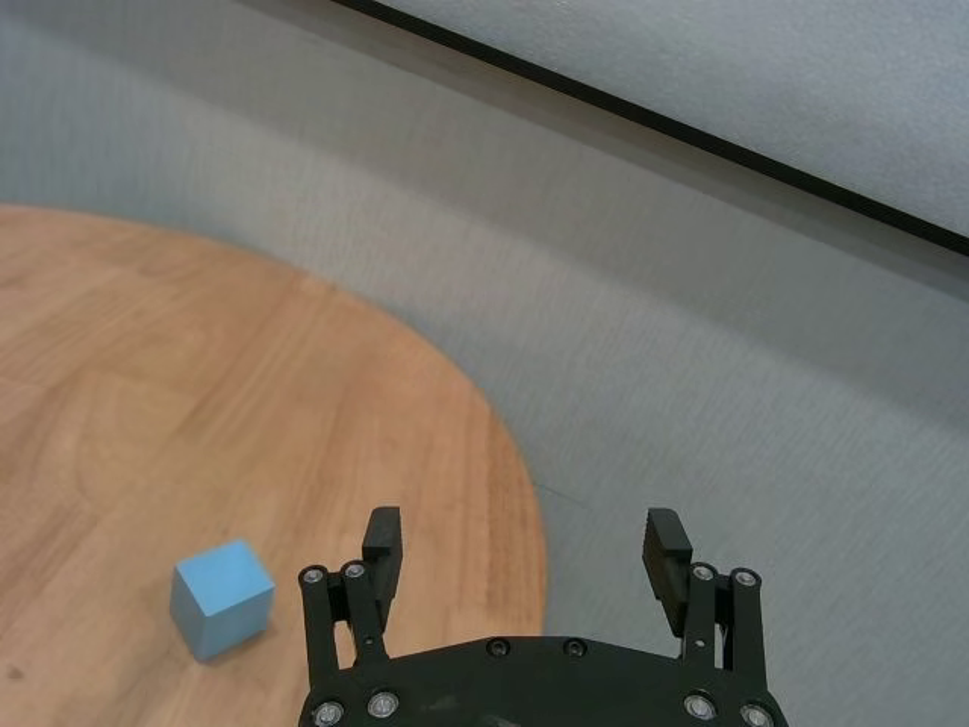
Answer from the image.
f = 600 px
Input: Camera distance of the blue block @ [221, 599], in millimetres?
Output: It's 239 mm away.
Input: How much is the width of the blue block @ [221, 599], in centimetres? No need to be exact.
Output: Around 4 cm, I'd say.
